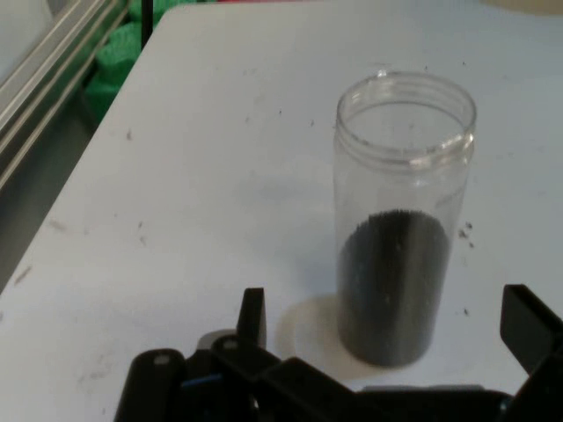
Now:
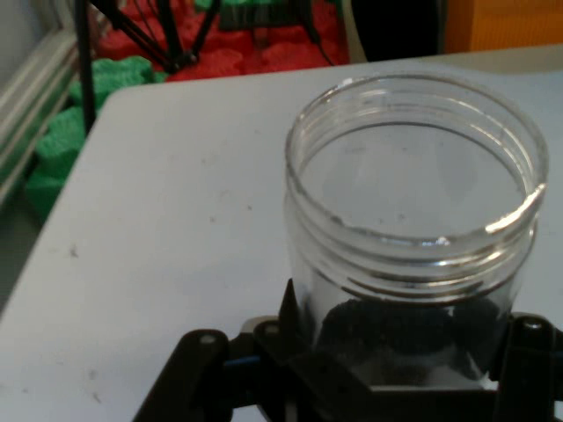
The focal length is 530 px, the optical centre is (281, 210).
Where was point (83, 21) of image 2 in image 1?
out of view
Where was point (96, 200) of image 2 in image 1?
[149, 98]
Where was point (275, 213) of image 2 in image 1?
[302, 120]
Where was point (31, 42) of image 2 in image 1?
out of view
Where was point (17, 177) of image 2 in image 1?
[79, 80]
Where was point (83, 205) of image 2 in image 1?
[138, 101]
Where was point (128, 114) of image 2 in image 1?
[181, 29]
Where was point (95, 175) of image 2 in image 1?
[149, 78]
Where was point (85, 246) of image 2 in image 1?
[139, 133]
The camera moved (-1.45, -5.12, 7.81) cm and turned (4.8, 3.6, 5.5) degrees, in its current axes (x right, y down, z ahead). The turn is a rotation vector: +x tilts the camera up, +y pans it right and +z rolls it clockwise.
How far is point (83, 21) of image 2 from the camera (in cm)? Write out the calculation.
Match in image 1: out of view, so can't triangulate
Estimated depth: about 66.5 cm
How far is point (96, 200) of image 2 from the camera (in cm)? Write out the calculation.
Match in image 1: (149, 98)
Lens distortion: small
Corrected for the turn = (149, 98) rotated by (-4.8, -3.6, -5.5) degrees = (107, 157)
Disparity in y = 157 - 200 = -43 px
Pixels from centre = 157 - 210 = -53 px
Depth = (focal length * move down - pixels from centre * move ahead) / disparity = (530 * (-5.12) - (-53) * 7.81) / (-43) = (-2713.6 - (-413.93)) / (-43) = -2299.67 / (-43) = 53.5 cm
